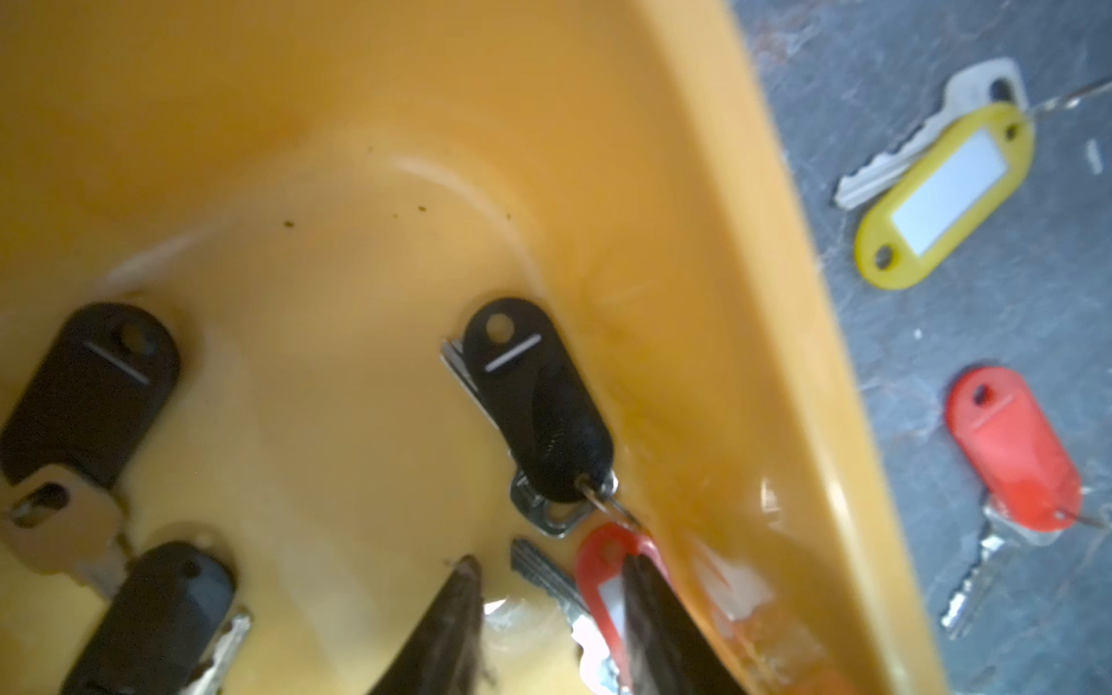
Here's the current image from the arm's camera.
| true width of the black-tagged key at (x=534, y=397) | 0.02 meters |
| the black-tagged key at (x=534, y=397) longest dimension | 0.04 meters |
